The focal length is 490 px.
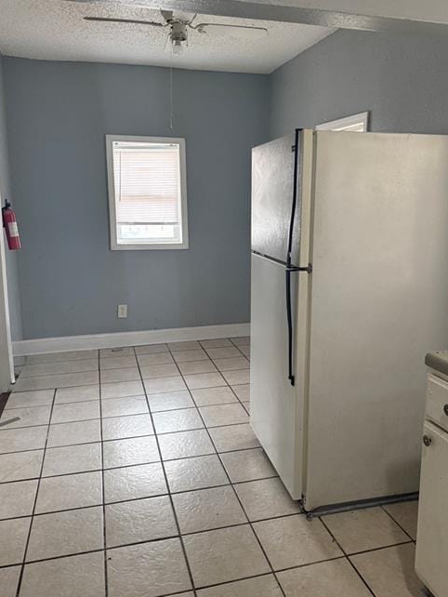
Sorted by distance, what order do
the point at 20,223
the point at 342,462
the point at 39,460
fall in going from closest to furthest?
the point at 342,462 → the point at 39,460 → the point at 20,223

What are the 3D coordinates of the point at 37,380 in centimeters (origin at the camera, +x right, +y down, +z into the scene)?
(-142, 62, 376)

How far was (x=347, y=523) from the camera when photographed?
214 cm

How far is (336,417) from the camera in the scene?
2.13 metres

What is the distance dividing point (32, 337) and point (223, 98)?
2771 millimetres

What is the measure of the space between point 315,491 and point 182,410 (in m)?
1.27

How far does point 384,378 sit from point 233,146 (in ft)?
10.0

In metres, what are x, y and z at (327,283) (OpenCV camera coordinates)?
(0.43, -0.06, 1.99)

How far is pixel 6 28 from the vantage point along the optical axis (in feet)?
10.7

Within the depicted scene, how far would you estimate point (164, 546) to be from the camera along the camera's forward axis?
2013 mm

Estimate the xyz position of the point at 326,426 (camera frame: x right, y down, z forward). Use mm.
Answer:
(449, 557, 2124)

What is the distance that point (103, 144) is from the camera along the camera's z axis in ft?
13.9

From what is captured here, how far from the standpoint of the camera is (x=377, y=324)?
2.08 m

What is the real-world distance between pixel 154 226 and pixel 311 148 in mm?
2822

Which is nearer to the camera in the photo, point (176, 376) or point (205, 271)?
point (176, 376)

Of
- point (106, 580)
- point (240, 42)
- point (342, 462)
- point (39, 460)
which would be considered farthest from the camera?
point (240, 42)

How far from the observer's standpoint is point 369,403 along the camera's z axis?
215cm

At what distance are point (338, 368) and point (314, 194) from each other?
75 centimetres

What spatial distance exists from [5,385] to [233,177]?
2.64m

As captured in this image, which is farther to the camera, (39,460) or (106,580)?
(39,460)

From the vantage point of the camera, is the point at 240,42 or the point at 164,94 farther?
the point at 164,94

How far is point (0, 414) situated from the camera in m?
3.20

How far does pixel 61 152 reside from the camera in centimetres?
417
